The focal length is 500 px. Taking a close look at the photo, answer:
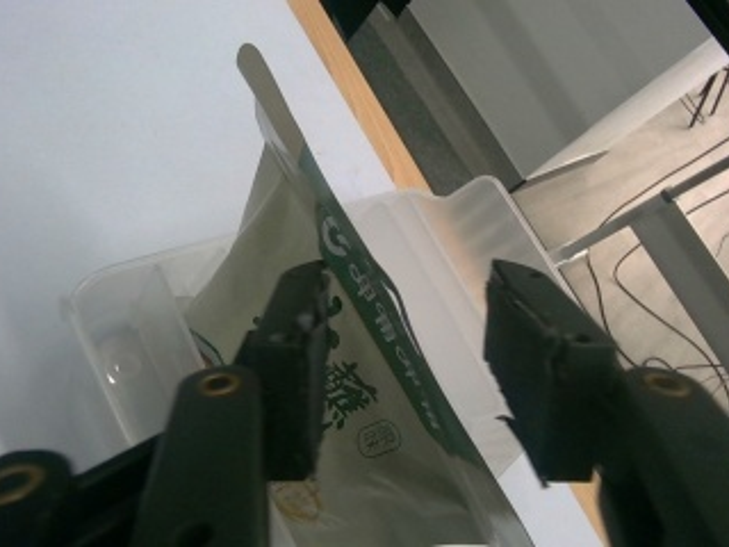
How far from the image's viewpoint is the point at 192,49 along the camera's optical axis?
33.2 centimetres

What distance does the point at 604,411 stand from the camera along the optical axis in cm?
7.4

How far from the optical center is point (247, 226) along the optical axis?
0.550 feet

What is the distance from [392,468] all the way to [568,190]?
199.8 cm

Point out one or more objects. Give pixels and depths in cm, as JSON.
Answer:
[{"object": "glossy green-printed foil packet", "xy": [340, 377], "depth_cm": 15.3}, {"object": "translucent smooth plastic tub", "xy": [477, 240], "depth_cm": 30.8}]

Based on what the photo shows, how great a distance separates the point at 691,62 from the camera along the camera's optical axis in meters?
1.343

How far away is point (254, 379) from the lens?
0.233 ft

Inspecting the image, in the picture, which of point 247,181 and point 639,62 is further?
point 639,62

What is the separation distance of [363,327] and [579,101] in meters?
1.587

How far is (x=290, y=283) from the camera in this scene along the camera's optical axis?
0.096 m

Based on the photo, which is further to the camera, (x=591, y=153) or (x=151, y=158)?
(x=591, y=153)

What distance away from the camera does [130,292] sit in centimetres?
21.3

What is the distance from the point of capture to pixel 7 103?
251 mm

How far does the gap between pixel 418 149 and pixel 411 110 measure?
0.162 meters

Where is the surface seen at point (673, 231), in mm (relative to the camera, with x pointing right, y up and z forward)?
(853, 116, 1358)

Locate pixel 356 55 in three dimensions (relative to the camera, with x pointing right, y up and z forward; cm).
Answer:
(-2.6, 71.8, 163.0)

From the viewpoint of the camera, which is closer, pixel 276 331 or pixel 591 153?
pixel 276 331

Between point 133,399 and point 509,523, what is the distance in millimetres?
174
